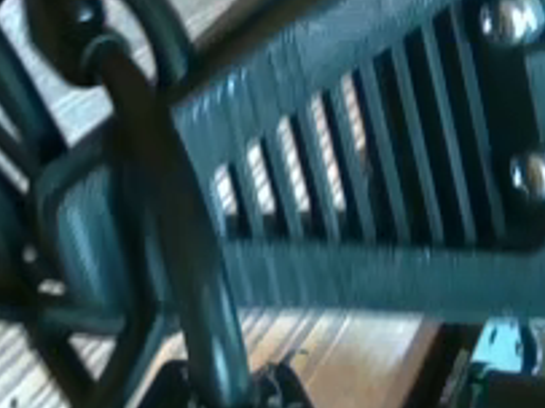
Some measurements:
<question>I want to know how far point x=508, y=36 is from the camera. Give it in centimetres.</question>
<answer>Point x=508, y=36 sits about 11.0 centimetres away.</answer>
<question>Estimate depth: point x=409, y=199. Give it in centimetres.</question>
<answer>The depth is 11.9 centimetres.</answer>
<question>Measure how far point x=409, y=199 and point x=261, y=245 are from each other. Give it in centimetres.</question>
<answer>Best guess: 2.2 centimetres.</answer>
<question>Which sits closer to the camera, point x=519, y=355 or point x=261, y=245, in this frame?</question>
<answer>That would be point x=261, y=245.</answer>
